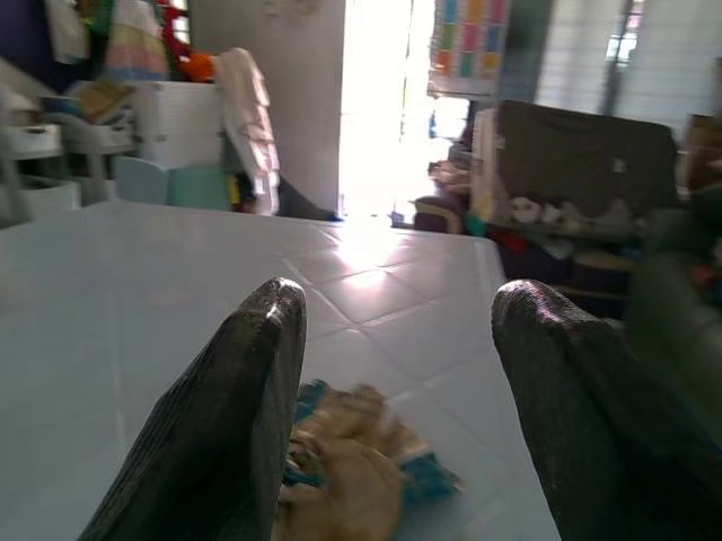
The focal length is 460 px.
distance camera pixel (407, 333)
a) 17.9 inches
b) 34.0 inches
a

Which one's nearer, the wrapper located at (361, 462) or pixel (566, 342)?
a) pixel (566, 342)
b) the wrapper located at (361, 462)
a

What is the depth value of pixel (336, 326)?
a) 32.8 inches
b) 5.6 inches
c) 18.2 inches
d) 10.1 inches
c

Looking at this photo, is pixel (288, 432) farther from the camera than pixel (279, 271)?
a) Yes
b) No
b

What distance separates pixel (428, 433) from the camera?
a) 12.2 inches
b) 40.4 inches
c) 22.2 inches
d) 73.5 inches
a

